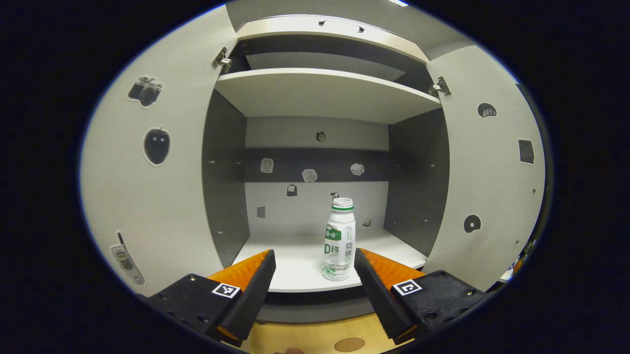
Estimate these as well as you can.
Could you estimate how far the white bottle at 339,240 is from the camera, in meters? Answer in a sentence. It's roughly 0.242 metres from the lens.
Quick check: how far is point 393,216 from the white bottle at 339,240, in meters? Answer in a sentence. They're about 0.342 metres apart.
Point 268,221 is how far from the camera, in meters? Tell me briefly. About 0.488 metres.
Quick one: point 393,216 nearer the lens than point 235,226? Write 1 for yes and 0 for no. 0
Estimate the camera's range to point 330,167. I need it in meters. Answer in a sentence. I'd estimate 0.499 metres.
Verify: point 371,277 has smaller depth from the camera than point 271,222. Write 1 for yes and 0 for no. 1
